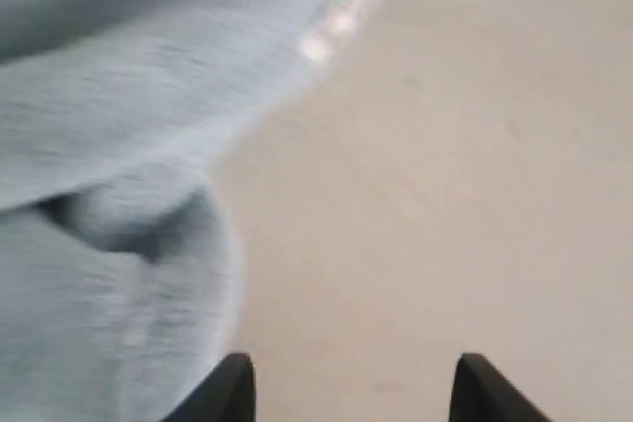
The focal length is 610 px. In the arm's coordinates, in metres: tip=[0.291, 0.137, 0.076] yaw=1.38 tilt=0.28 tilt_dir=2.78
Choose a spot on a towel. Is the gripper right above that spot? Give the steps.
Towel: pixel (90, 275)
Where the gripper would land: (340, 310)
Gap right in the picture: about -0.071 m
Gap up in the picture: about 0.015 m
Picture right, in the arm's axes = (cos(yaw), sin(yaw)) = (cos(1.38), sin(1.38)) = (0.190, 0.982)
Picture up, in the arm's axes = (-sin(yaw), cos(yaw)) = (-0.982, 0.190)
Move = gap right * picture right + gap up * picture up = -0.071 * (0.190, 0.982) + 0.015 * (-0.982, 0.190) = (-0.028, -0.067) m
Target = tip + move = (0.291, 0.137) + (-0.028, -0.067) = (0.263, 0.070) m
Distance to move = sqrt((-0.028)^2 + (-0.067)^2) = 0.073 m
Lined up (within 0.02 m)? 0.073 >= 0.02, so no
